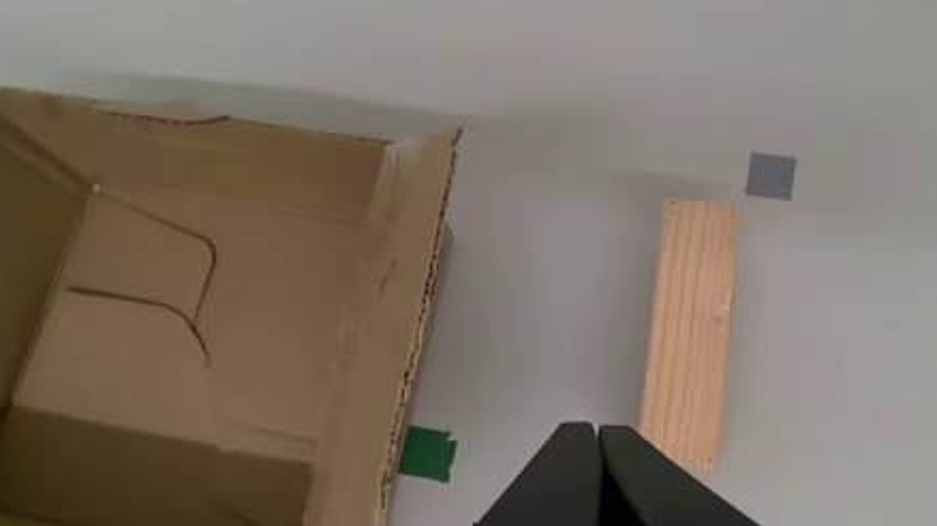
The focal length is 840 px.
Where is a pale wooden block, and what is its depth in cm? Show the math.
Pixel: (694, 332)
Edges: (649, 330), (730, 340)
Apparent size = √((730 − 649)² + (340 − 330)²) = 82 px
Actual size ≈ 3.6 cm
Distance from the camera = focal length × actual size ÷ apparent size = 840 × 3.6 ÷ 82 = 36.9 cm
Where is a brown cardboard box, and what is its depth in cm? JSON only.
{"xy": [146, 370], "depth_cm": 45.9}
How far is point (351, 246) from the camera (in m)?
0.47
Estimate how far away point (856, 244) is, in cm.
44.5
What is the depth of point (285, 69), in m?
0.52
